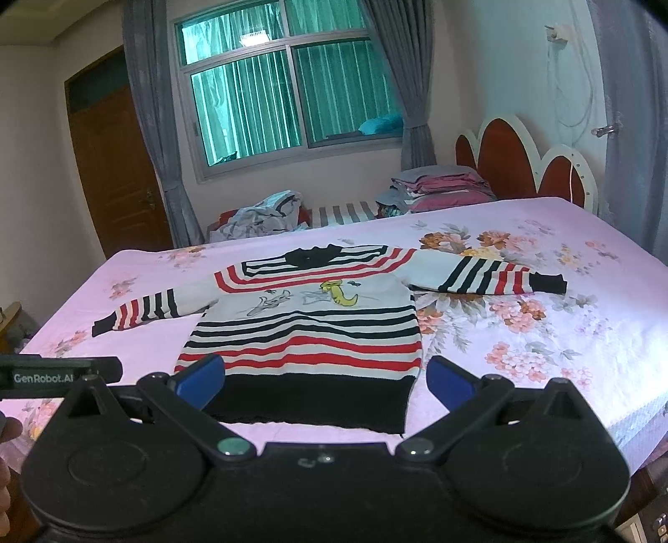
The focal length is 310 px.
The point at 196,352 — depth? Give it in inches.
20.6 inches
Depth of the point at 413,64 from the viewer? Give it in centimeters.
177.9 centimeters
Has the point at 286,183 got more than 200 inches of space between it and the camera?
no
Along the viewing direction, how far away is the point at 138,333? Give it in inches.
23.7 inches
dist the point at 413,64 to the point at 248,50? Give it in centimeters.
121.8 centimeters
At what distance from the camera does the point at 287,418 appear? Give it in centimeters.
37.4 centimeters
